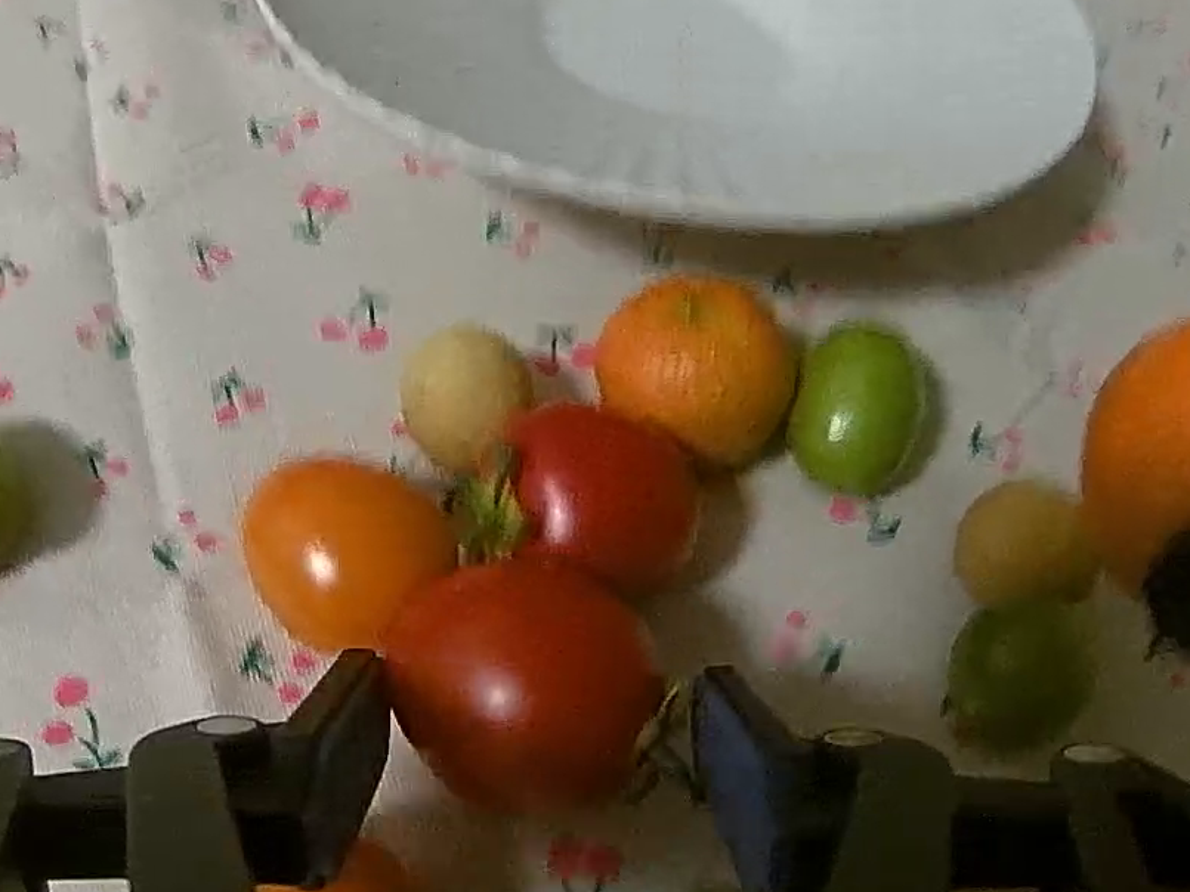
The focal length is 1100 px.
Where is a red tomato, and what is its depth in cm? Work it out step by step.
Pixel: (525, 684)
Opposite edges: (493, 562), (559, 808)
Span in pixels = sqrt((559 - 493)**2 + (808 - 562)**2) = 255 px
Actual span ~ 3.5 cm
Depth = focal length * actual span / span in pixels = 1100 * 3.5 / 255 = 15.1 cm
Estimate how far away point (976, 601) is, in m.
0.192
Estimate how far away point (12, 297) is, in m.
0.223
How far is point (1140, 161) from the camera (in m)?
0.285
